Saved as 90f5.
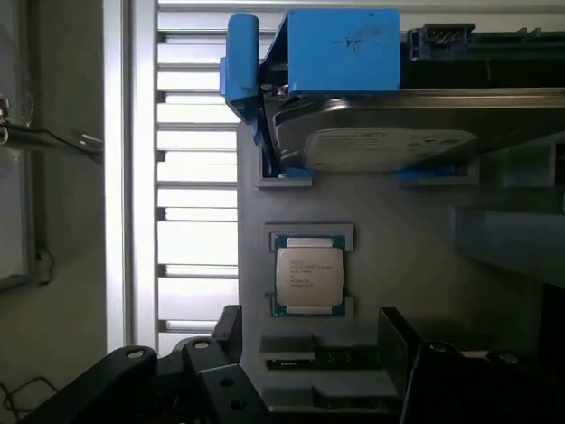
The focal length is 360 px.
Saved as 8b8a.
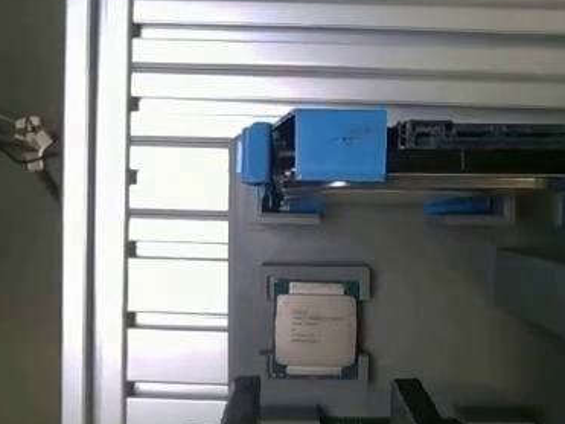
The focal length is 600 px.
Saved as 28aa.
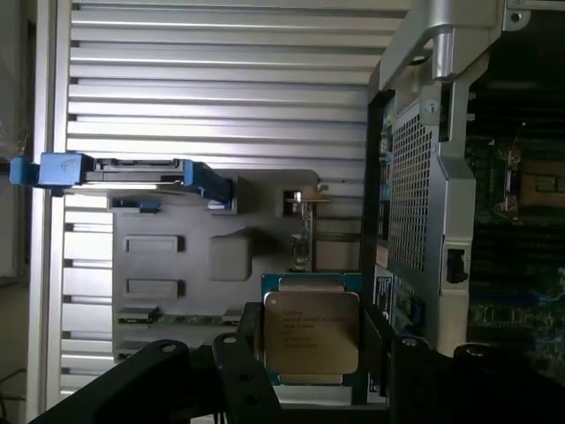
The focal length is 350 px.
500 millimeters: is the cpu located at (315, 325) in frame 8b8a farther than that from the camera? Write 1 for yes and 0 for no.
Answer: 0
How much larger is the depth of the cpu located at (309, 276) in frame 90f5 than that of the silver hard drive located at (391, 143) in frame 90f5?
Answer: Around 87 millimeters
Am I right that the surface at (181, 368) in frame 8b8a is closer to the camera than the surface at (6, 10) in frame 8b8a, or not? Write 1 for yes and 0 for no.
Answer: 1
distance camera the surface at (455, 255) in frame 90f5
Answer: Around 236 millimeters
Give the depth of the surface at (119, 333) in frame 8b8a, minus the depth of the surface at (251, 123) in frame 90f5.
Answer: 227 millimeters
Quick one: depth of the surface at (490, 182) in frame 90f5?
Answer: Around 233 millimeters
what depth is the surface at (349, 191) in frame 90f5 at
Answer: Around 235 millimeters
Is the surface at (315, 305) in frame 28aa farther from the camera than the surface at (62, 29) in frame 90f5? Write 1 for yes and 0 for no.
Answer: 0
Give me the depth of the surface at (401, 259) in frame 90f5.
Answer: Around 237 millimeters
